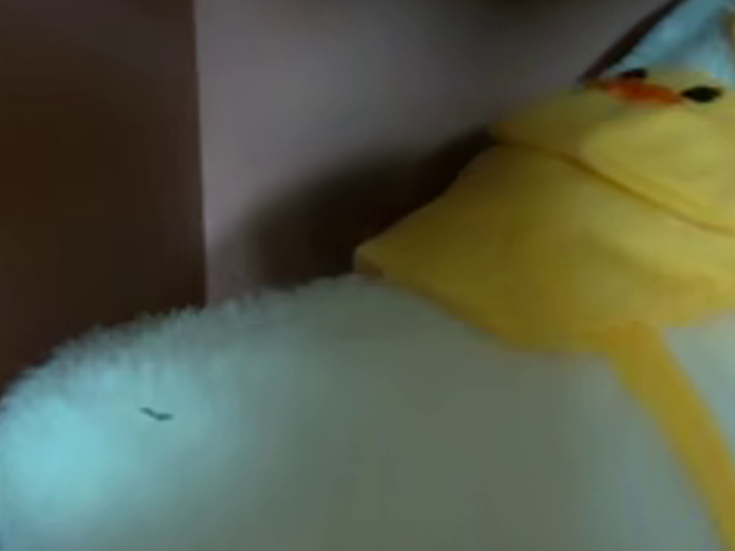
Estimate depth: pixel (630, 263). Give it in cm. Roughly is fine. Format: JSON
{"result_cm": 9}
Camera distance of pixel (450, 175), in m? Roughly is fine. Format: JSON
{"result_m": 0.15}
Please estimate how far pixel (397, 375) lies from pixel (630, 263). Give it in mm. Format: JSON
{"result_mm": 25}
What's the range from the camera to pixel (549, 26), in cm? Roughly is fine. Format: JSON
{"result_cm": 14}
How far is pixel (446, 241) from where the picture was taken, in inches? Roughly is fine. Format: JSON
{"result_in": 4}
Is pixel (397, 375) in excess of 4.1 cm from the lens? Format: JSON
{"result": true}
